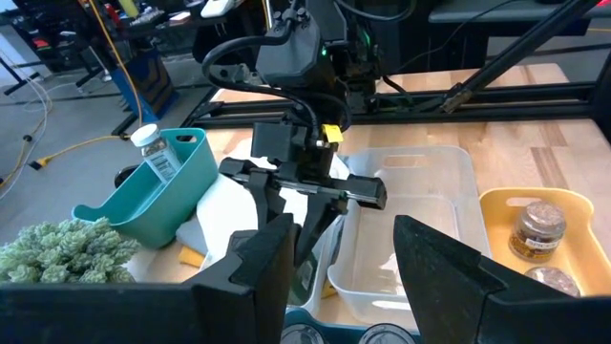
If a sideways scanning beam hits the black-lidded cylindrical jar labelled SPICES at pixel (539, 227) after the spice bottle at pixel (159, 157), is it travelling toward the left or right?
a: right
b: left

a

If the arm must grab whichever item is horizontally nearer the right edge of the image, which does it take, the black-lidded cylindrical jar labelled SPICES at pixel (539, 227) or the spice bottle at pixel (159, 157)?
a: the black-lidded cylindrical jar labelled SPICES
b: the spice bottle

a

